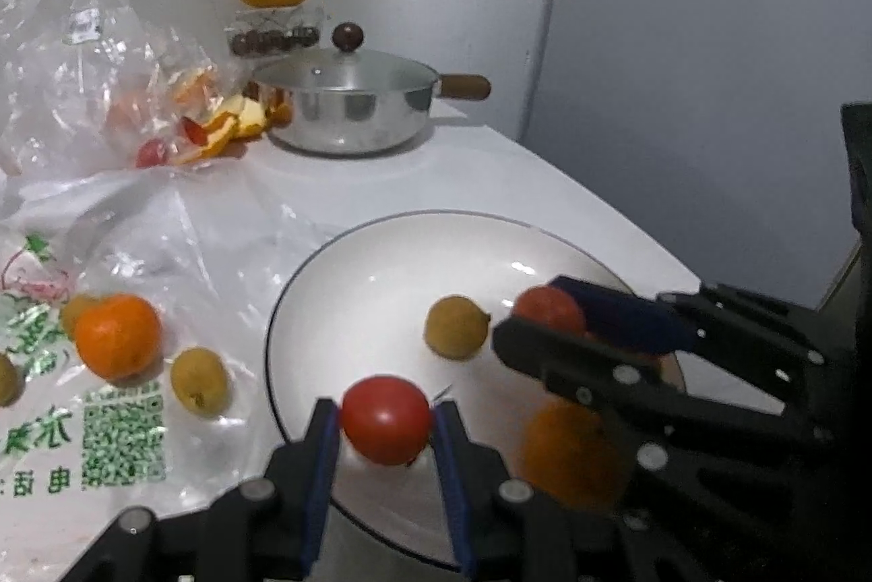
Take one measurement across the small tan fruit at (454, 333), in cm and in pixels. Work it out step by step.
True size ≈ 2.6 cm
Edges: (446, 359), (467, 297)
Size in the image = √((467 − 446)² + (359 − 297)²) = 65 px
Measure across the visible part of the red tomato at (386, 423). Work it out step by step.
True size ≈ 2.6 cm
Edges: (386, 375), (386, 466)
Size in the image = 466 − 375 = 91 px
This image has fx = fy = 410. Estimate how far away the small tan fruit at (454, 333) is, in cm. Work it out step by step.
Distance from the camera = focal length × true size / size in the image = 410 × 2.6 / 65 = 16.4 cm
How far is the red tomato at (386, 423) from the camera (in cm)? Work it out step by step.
Distance from the camera = focal length × true size / size in the image = 410 × 2.6 / 91 = 11.7 cm
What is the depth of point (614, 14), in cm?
34.2
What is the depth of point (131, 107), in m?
0.236
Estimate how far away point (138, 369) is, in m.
0.150
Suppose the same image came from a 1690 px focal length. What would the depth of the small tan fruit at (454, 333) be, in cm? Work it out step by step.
Distance from the camera = focal length × true size / size in the image = 1690 × 2.6 / 65 = 67.6 cm
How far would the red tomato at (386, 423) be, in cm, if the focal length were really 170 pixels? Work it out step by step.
Distance from the camera = focal length × true size / size in the image = 170 × 2.6 / 91 = 4.9 cm
